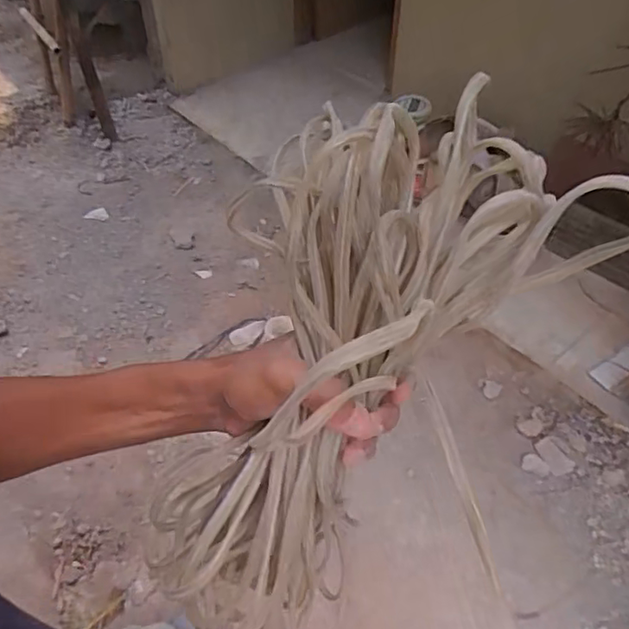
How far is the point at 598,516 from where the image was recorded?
169.1 cm

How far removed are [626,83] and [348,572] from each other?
1870 mm

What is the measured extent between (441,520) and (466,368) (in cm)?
52.6

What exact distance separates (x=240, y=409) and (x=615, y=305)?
2.235 metres

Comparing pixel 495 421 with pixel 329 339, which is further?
pixel 495 421

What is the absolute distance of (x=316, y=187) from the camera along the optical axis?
331 mm

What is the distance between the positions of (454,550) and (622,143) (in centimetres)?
164.1

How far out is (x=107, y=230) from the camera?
108.78 inches

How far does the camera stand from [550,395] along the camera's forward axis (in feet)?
6.502

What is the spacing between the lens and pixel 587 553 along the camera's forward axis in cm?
163.3

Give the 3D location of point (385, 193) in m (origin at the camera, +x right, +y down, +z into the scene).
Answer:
(0.045, -0.078, 0.366)

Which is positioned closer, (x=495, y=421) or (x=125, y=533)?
(x=125, y=533)

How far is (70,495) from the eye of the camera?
5.691 ft

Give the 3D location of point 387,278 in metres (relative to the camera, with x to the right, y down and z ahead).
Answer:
(0.037, -0.019, 0.299)

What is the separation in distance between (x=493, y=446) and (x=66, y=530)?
128.9cm

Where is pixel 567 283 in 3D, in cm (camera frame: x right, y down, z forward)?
(95.0, -12.2, 227.4)

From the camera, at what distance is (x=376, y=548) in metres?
1.612

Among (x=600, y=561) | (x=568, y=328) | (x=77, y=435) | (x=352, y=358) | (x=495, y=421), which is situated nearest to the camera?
(x=352, y=358)

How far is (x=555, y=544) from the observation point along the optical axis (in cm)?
164.0

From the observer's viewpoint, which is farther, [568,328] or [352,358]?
[568,328]

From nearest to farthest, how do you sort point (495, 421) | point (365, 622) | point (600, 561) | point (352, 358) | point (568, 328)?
point (352, 358), point (365, 622), point (600, 561), point (495, 421), point (568, 328)

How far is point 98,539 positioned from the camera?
5.391 feet

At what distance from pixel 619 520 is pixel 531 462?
24.7 centimetres
